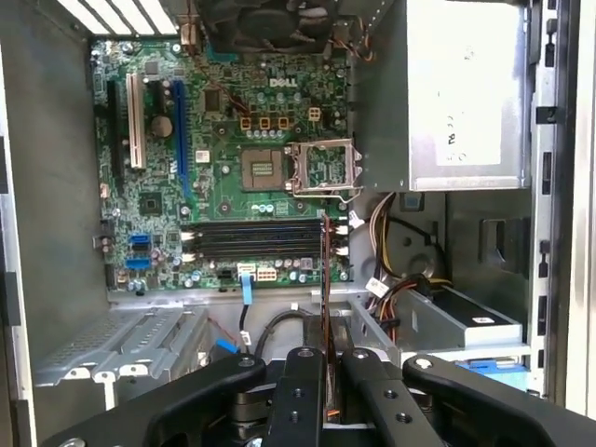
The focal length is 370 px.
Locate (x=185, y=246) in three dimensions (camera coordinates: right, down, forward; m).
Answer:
(-0.108, 0.018, 0.351)

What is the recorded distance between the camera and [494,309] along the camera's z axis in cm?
28.9

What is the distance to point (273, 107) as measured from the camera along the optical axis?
0.36 metres

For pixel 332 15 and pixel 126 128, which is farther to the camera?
pixel 126 128

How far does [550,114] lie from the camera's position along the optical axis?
231 mm

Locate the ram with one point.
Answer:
(325, 278)

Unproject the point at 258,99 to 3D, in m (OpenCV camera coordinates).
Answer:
(-0.039, -0.124, 0.353)

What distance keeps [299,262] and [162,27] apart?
253 millimetres

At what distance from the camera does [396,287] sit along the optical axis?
0.35 m

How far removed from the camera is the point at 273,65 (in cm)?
35.9

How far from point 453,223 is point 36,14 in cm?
40.6

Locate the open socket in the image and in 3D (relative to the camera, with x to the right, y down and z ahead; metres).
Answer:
(321,169), at (0.023, -0.059, 0.371)

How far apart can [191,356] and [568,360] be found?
27.0cm

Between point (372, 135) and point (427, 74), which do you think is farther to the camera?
point (372, 135)

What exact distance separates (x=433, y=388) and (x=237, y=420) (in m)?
0.06

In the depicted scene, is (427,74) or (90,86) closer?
(427,74)

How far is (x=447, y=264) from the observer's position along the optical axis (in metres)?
0.39

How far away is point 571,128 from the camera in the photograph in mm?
224

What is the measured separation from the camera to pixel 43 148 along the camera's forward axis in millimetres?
276
